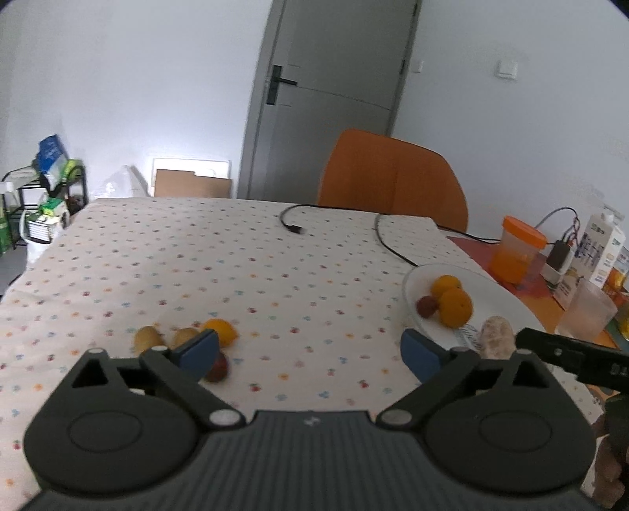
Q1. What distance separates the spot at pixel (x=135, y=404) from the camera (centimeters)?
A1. 5.6 cm.

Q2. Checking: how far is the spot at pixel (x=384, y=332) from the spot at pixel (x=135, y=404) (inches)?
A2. 10.1 in.

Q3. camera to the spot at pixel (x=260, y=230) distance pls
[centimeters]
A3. 42.2 cm.

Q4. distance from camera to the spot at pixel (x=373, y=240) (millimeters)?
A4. 470 mm.

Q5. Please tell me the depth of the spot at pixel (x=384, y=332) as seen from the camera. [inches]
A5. 11.1 in.

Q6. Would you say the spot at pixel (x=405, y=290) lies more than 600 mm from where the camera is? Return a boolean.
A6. False

